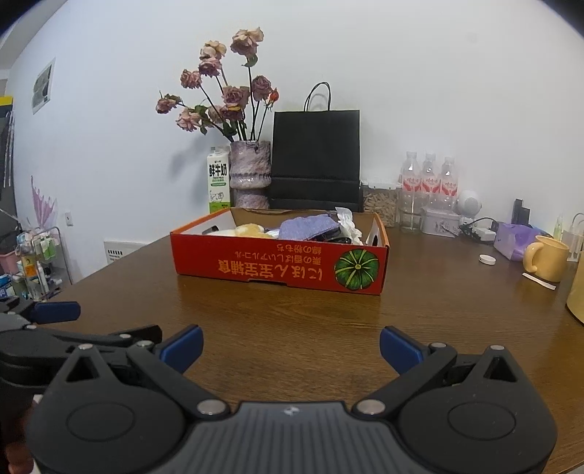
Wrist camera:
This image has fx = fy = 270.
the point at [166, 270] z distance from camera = 44.0 cm
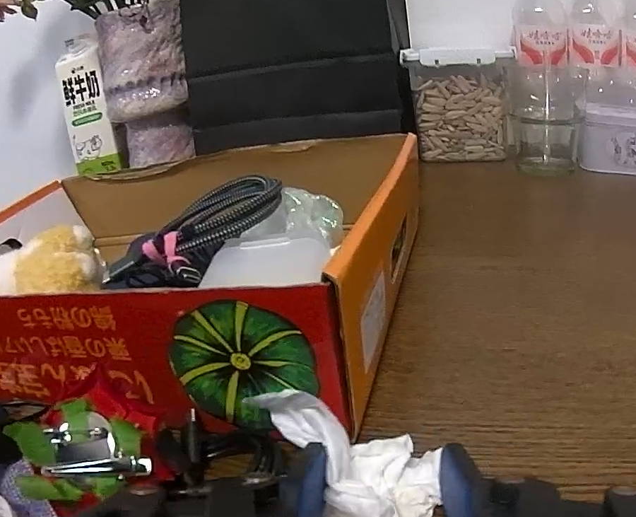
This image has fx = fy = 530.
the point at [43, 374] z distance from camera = 22.3 cm
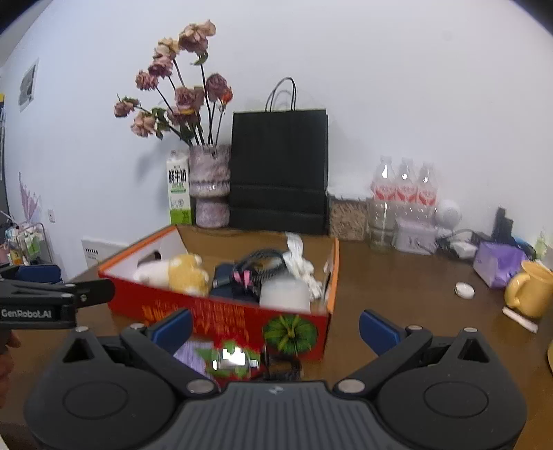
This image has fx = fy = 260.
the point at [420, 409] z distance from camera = 4.2 cm
